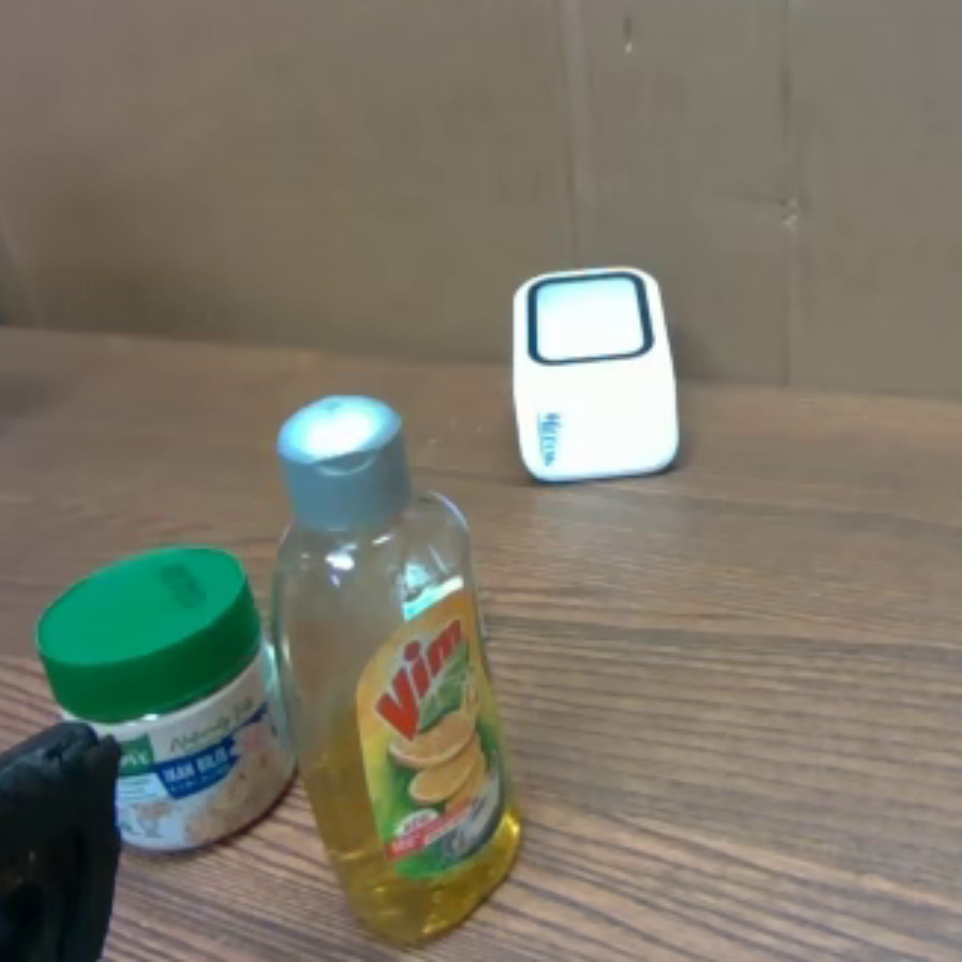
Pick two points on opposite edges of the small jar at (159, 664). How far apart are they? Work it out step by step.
True span: about 10.0 cm
Edge pixels: (125, 562), (217, 839)
Span in the image = sqrt((217 - 125)^2 + (839 - 562)^2) = 292 px
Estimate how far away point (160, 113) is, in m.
0.777
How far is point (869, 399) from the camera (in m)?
0.616
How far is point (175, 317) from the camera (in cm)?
87.3
